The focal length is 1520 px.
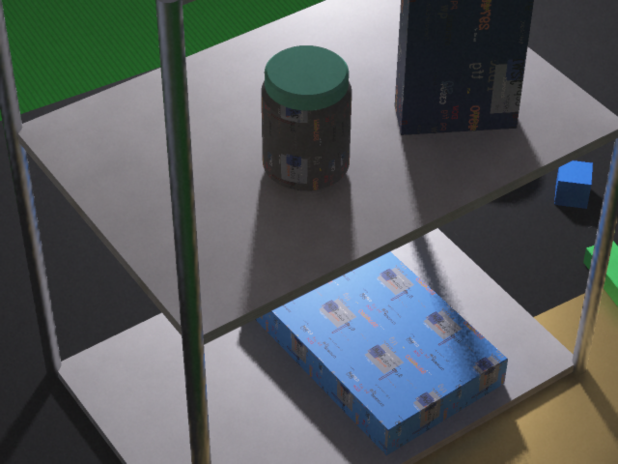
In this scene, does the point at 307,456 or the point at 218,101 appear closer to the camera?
the point at 218,101

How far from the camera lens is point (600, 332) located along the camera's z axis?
147.3cm

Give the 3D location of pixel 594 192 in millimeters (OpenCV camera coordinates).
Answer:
(303, -42, 1617)

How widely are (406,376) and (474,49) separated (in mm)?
342

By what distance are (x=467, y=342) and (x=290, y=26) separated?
33.3 cm

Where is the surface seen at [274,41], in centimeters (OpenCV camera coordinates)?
(-2.9, -16.3, 130.4)

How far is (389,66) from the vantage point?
4.201 ft

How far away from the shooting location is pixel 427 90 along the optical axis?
1.186 metres

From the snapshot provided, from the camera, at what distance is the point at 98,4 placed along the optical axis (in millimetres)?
3087

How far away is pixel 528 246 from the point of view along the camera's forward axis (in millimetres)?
1559

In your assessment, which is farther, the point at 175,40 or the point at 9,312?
the point at 9,312

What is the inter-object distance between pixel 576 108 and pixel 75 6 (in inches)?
78.63

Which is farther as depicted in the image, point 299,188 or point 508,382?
point 508,382

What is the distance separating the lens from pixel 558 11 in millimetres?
1849

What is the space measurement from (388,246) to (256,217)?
0.103m

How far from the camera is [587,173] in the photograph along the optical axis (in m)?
1.588

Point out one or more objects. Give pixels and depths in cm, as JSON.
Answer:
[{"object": "cube", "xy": [574, 185], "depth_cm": 158.0}]

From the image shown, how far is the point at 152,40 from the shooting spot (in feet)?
9.852
